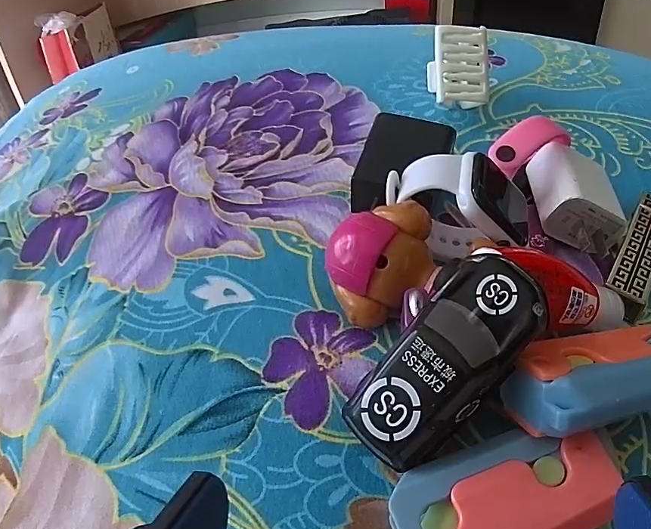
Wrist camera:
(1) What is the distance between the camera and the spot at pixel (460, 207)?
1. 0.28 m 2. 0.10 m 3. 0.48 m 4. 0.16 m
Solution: 4
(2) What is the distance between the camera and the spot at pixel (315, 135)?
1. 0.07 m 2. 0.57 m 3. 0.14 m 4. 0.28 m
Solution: 4
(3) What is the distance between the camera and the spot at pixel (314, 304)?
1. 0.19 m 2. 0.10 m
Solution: 1
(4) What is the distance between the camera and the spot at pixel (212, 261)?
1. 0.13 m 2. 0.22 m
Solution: 2
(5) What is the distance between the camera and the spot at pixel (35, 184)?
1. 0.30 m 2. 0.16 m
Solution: 1
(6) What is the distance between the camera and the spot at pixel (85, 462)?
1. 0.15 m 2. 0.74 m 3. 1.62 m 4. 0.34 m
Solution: 1
